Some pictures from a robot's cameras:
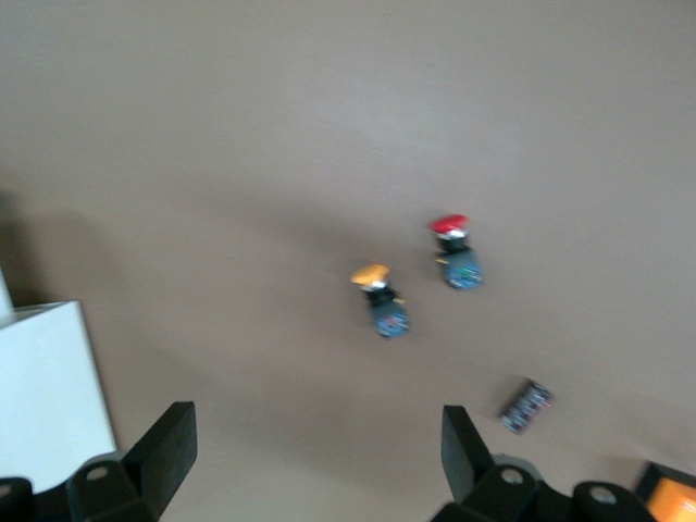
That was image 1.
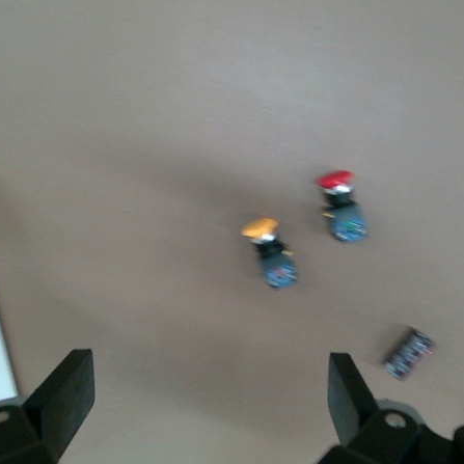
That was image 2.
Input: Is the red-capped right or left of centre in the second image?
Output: right
